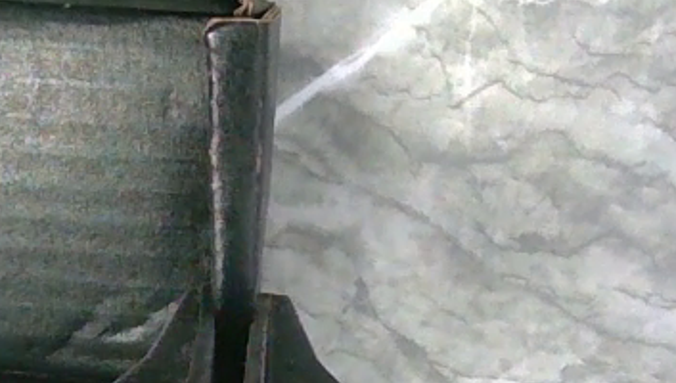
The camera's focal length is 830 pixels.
Say the depth of the spot at pixel (395, 347). (in millimeters) Tell me briefly.

That's 162 millimeters.

What's the z-distance of the spot at pixel (33, 41) from the camera? (in millimeters) Tell me briefly.

Somewhere near 138 millimeters.

Can you tell how far the spot at pixel (399, 219) is from the camera? (in millimeters) Tell me briefly.

Close to 155 millimeters.

I'm wondering how far the spot at pixel (33, 41) is from the spot at pixel (382, 69). (in millimeters) Tell me briefly.

They're about 60 millimeters apart.

How far is the spot at pixel (382, 69) from me, looking through this camera? (in millimeters) Tell me briefly.

It's 149 millimeters away.

How far into the scene is the spot at pixel (617, 343), counting from the camera? (in millimeters) Tell me briefly.

Looks like 160 millimeters.

how far between the spot at pixel (399, 219) and the spot at pixel (667, 173)
(in millimeters) Tell me briefly.

About 48 millimeters.

distance camera the spot at pixel (667, 173)
(in millimeters) Tell me briefly.

Close to 152 millimeters.

